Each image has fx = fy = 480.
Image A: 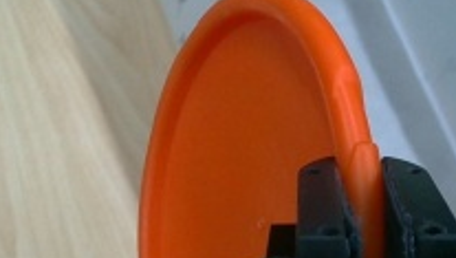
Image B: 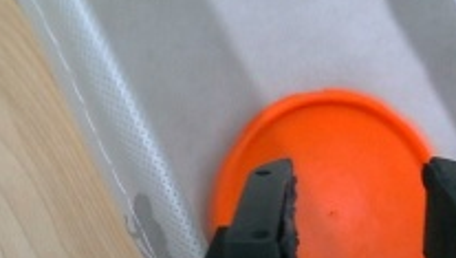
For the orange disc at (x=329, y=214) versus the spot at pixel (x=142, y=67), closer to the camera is the orange disc at (x=329, y=214).
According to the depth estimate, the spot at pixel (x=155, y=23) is 31.8 cm from the camera.
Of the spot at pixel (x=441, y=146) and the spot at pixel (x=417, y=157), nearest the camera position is the spot at pixel (x=417, y=157).
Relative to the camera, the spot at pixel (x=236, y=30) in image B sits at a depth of 32.3 cm.
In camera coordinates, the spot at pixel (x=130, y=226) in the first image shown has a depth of 41.7 cm.
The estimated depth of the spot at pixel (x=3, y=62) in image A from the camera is 44.7 cm.
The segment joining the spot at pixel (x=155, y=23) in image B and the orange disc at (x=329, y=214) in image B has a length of 16.1 cm.
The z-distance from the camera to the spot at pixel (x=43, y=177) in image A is 41.8 cm.
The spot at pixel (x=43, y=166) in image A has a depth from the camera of 42.1 cm.
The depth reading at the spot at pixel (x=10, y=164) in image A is 41.7 cm.
